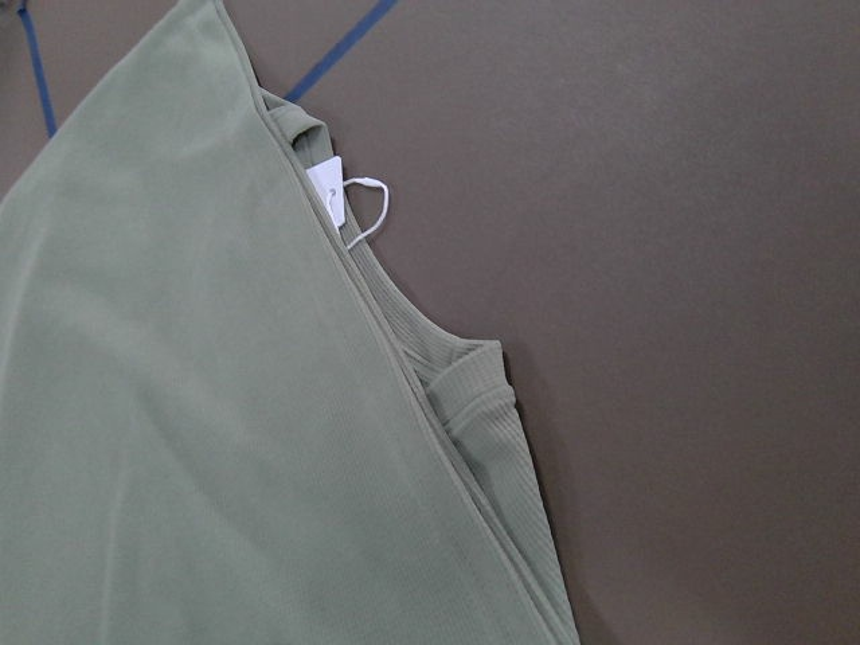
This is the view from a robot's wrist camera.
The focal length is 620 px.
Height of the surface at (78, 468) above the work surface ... 0 inches
